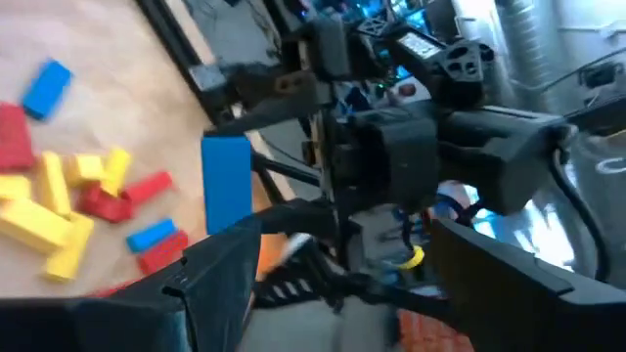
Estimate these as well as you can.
Question: From the camera's view, which way, left or right, would the yellow block at <31, 224> need to slide to meet the gripper?
Answer: Right.

Question: If the rule is 'grab the yellow block at <31, 224> unless it is closer to the camera than the blue block at <227, 154>', should the yellow block at <31, 224> be grabbed?
Answer: Yes.

Question: If the blue block at <227, 154> and the yellow block at <31, 224> were towed in a line straight toward the camera, would the blue block at <227, 154> be in front?
Answer: Yes.

Question: After turning the printed photo 180 degrees, which side of the blue block at <227, 154> is the yellow block at <31, 224> on, left or right?
Answer: Right.

